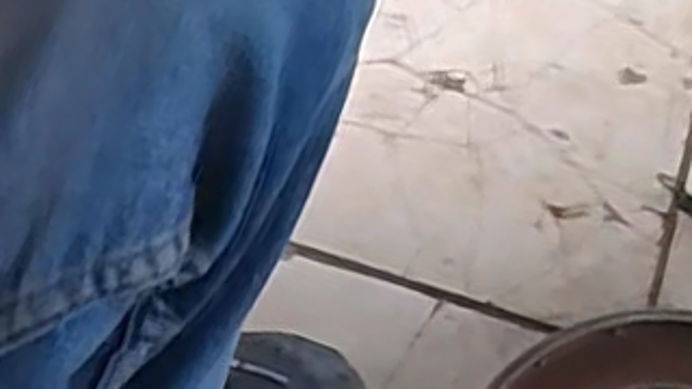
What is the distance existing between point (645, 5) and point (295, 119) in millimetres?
532

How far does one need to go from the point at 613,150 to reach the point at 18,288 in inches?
20.44

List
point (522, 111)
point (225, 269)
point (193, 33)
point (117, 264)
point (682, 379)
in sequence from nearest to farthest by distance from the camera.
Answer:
point (193, 33), point (117, 264), point (225, 269), point (682, 379), point (522, 111)

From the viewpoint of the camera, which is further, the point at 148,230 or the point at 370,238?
the point at 370,238

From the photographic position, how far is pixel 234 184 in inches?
12.12

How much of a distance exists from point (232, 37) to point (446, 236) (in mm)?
454

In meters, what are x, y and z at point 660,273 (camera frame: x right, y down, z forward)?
(0.181, 0.045, 0.715)

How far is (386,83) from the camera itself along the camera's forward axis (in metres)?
0.771

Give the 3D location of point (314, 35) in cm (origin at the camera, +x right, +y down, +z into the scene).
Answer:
(-0.7, -3.8, 30.0)

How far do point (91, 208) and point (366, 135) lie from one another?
0.481m

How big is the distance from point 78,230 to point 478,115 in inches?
19.70

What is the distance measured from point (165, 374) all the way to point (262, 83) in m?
0.154

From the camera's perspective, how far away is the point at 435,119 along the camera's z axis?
2.508ft

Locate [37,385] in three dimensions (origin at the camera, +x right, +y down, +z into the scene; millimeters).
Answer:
(-76, 47, 308)

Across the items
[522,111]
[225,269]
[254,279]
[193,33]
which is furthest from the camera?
[522,111]

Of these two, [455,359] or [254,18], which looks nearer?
[254,18]

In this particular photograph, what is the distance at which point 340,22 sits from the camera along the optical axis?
30.9 centimetres

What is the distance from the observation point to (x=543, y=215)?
2.397ft

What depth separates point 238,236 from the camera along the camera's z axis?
0.332 m

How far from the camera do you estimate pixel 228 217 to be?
1.032 ft

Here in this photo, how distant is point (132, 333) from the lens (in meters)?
0.351

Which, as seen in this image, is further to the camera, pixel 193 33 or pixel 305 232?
pixel 305 232

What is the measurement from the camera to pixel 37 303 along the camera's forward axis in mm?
295
